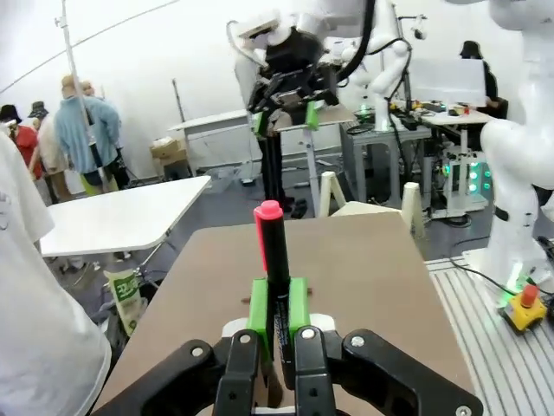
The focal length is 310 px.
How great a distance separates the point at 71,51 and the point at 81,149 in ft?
3.388

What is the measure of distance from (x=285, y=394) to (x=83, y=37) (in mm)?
5138

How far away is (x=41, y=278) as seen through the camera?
19.77 inches

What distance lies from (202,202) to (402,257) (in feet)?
10.828

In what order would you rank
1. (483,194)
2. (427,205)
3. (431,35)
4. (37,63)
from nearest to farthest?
1. (427,205)
2. (483,194)
3. (431,35)
4. (37,63)

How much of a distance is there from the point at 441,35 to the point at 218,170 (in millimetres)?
3534

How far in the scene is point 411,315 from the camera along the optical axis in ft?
1.651

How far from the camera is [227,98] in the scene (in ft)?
12.801

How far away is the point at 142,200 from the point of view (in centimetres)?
127.6

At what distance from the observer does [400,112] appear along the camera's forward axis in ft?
8.436

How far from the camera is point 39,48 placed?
3.583 m

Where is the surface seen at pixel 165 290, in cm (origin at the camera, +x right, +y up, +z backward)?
(-25.9, -17.8, -68.1)

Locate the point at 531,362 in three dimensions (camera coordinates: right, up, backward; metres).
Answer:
(0.528, -0.310, -0.445)

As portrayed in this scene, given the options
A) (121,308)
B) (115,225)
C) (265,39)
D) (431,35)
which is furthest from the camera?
(431,35)

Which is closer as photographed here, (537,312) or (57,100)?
(537,312)

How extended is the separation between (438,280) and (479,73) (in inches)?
79.21

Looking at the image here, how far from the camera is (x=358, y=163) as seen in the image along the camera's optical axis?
230.6 centimetres

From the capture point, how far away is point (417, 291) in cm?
55.1

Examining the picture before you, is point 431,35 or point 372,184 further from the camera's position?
point 431,35

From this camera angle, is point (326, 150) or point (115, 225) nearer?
point (115, 225)

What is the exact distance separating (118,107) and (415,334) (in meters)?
4.748

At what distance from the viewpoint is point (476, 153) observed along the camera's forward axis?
239.4 centimetres

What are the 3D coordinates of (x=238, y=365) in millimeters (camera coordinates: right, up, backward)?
(-13, -49, -94)
